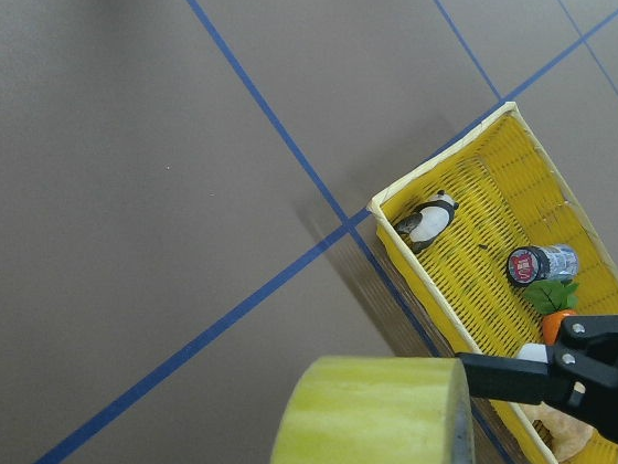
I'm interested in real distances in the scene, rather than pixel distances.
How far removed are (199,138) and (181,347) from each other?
0.618ft

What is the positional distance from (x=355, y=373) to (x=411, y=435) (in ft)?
0.10

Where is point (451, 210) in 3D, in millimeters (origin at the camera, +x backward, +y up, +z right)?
(-547, 23, 153)

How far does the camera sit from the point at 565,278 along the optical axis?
62.9 cm

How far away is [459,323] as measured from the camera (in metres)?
0.47

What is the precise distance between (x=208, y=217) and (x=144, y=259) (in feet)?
0.23

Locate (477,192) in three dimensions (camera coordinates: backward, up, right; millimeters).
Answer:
(-651, 50, 214)

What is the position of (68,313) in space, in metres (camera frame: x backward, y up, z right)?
(-0.363, -0.058, -0.170)

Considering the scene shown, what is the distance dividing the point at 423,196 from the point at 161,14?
1.093ft

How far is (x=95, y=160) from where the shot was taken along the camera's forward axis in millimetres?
410

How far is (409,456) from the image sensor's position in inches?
5.25

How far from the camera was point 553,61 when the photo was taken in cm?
90.6

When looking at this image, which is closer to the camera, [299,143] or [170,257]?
[170,257]

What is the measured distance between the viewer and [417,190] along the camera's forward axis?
55.9cm

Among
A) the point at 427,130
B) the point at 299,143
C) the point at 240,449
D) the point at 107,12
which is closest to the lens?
the point at 240,449

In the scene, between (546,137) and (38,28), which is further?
(546,137)

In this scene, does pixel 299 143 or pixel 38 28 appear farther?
pixel 299 143

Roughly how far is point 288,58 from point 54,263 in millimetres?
329

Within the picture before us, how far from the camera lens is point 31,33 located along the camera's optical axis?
0.42 m

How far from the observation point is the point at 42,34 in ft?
1.38

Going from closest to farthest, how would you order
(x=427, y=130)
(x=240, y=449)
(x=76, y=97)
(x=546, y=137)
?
(x=240, y=449)
(x=76, y=97)
(x=427, y=130)
(x=546, y=137)

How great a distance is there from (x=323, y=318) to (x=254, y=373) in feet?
0.29

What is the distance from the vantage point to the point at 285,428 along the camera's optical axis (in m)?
0.15
